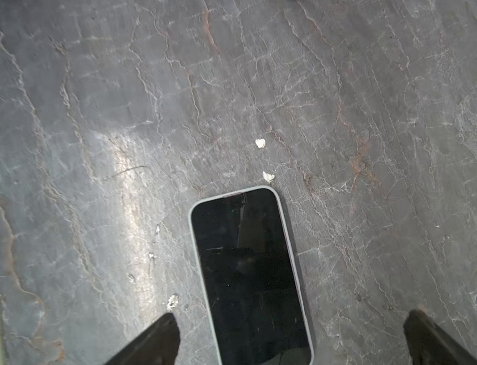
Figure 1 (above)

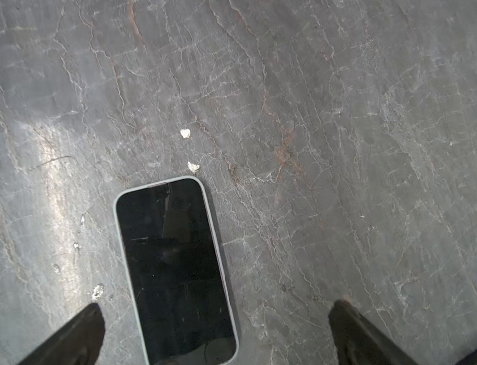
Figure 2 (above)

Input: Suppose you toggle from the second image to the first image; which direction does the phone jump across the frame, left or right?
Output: Right.
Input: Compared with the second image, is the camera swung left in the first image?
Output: Yes.
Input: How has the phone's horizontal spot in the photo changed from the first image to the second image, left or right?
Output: Left.
